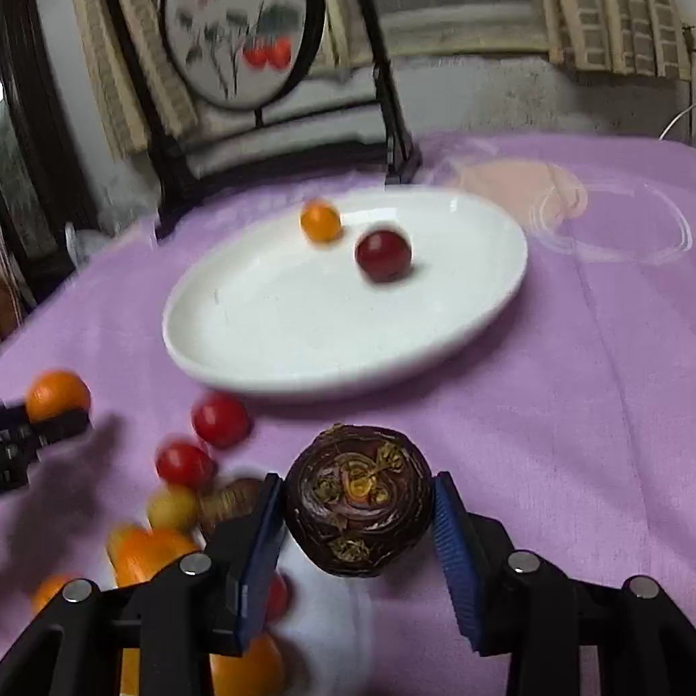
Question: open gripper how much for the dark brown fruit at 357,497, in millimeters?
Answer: ~42 millimeters

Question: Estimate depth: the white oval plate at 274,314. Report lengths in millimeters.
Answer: ~290 millimeters

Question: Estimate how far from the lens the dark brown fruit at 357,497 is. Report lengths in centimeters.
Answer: ~11 centimeters

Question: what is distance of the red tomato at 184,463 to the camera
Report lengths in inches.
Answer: ~7 inches

